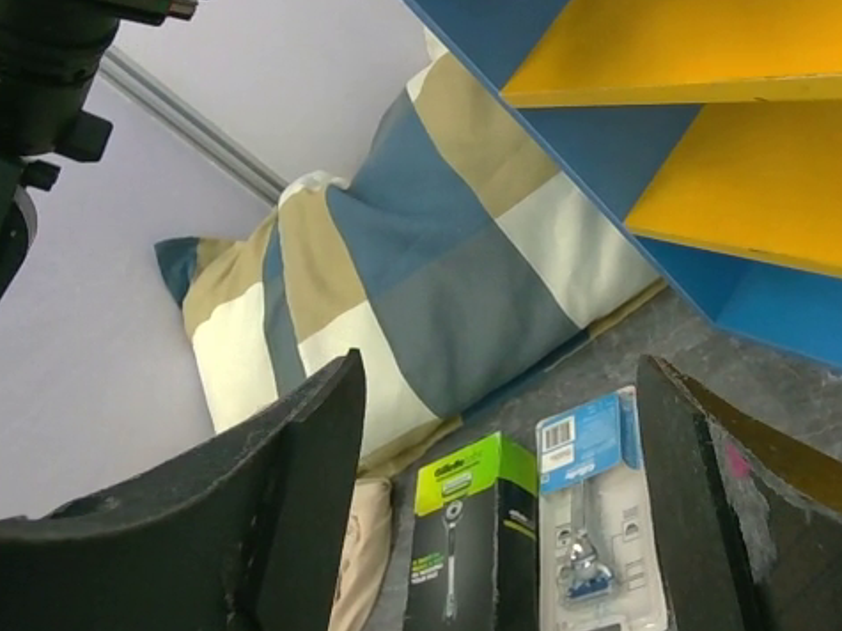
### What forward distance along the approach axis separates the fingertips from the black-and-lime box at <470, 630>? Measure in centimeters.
~4.4 cm

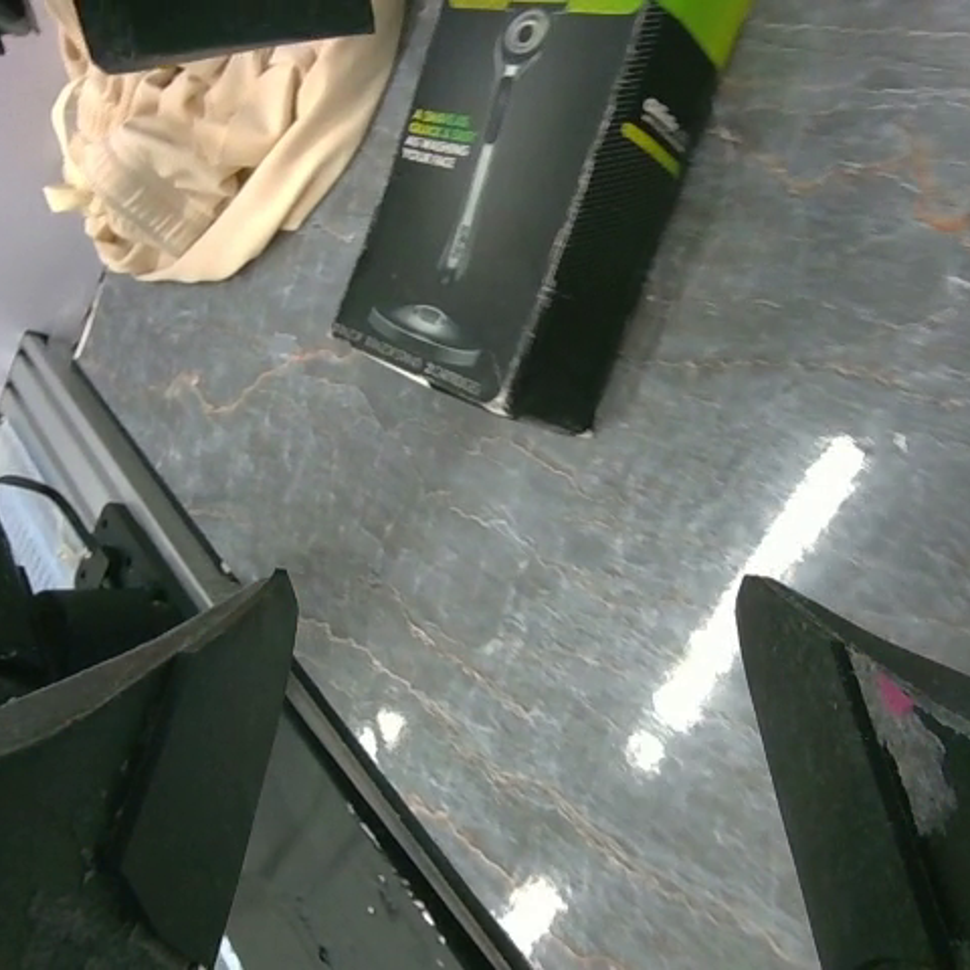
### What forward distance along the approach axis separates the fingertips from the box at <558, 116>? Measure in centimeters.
~18.1 cm

